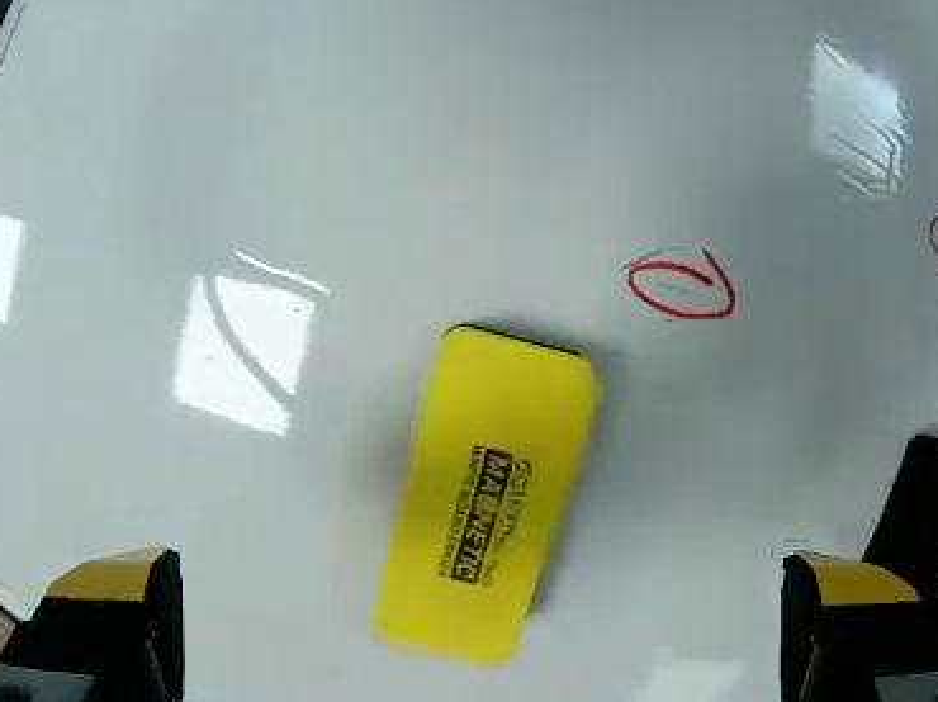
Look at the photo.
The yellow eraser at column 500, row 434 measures 1.9 inches across.
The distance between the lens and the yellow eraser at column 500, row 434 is 6.0 inches.
